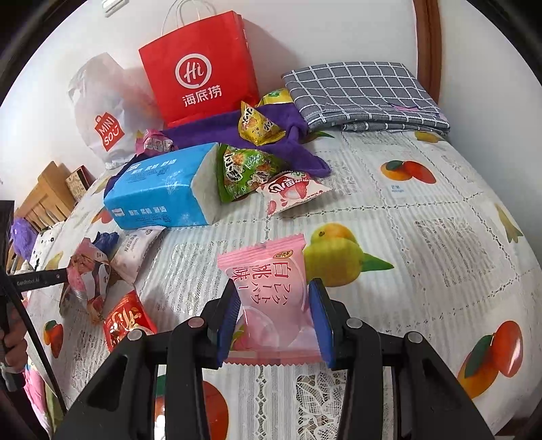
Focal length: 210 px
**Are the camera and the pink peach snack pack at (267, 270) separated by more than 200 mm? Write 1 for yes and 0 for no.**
0

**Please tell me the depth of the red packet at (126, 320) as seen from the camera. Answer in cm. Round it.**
12 cm

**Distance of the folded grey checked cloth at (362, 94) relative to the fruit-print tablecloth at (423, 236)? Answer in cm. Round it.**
34 cm

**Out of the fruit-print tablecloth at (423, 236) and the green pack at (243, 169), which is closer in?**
the fruit-print tablecloth

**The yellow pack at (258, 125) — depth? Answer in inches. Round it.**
12 in

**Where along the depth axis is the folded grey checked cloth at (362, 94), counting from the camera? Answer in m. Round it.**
0.34 m

